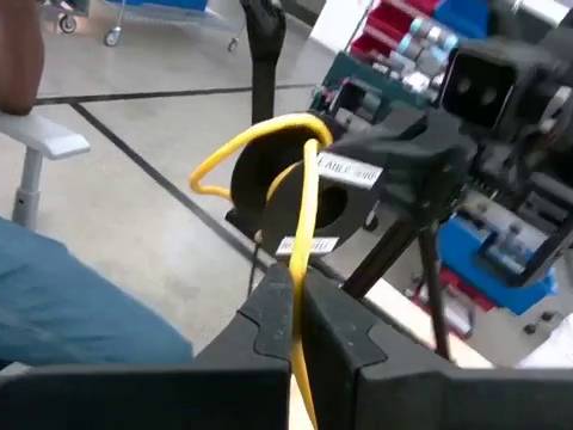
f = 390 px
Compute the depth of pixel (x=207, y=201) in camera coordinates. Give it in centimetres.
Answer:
~209.6 cm
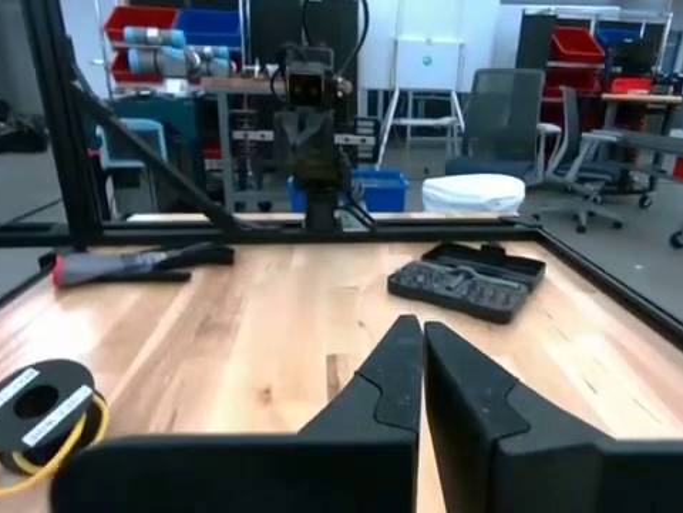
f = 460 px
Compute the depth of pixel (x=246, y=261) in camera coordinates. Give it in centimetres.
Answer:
~67.3 cm
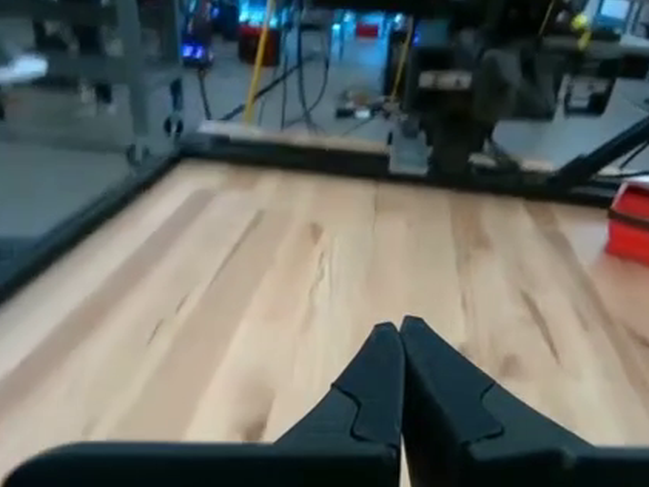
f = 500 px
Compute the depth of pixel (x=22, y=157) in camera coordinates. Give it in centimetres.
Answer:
~261.8 cm
